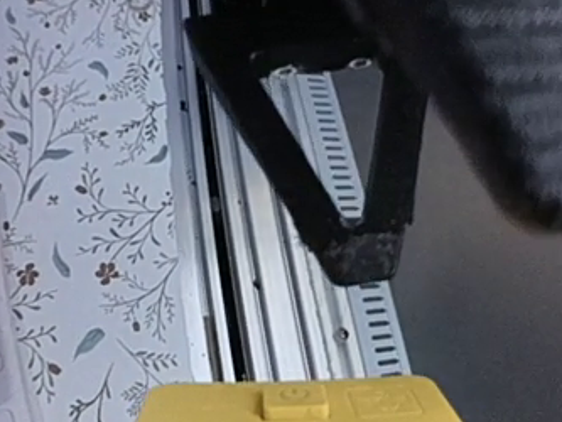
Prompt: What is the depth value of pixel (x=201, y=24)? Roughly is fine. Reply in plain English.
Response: From the lens, pixel (x=201, y=24) is about 5 inches away.

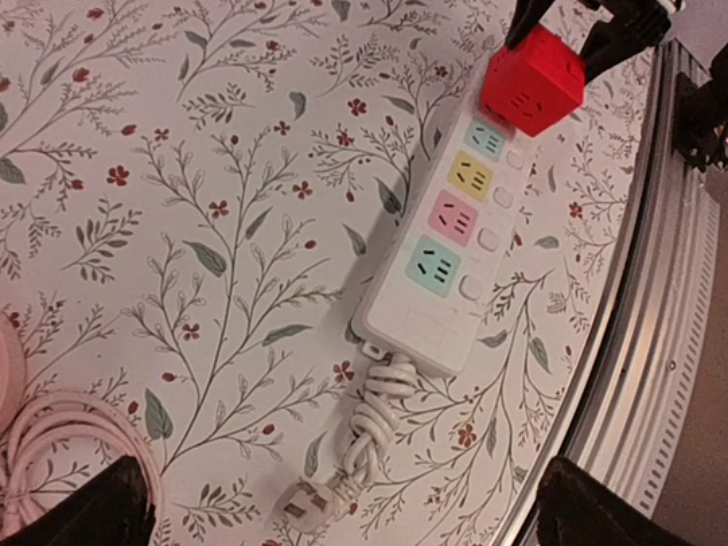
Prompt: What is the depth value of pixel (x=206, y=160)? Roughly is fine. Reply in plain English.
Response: From the lens, pixel (x=206, y=160) is about 12 inches away.

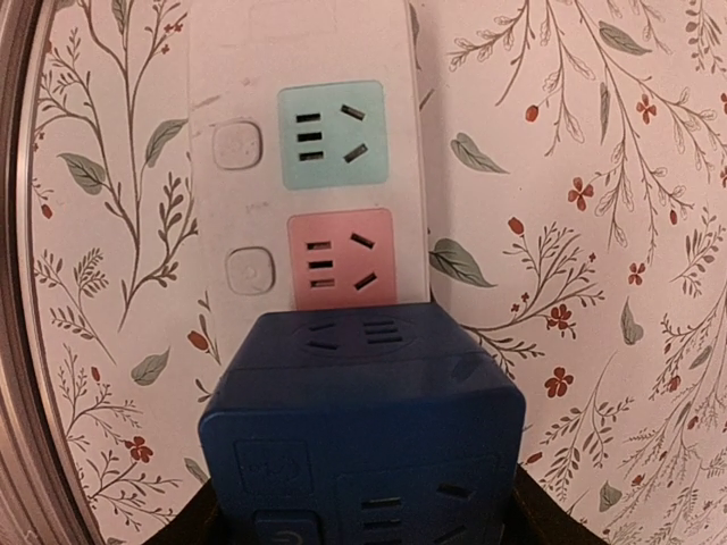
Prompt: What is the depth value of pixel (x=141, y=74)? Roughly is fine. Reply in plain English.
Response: From the lens, pixel (x=141, y=74) is about 5 inches away.

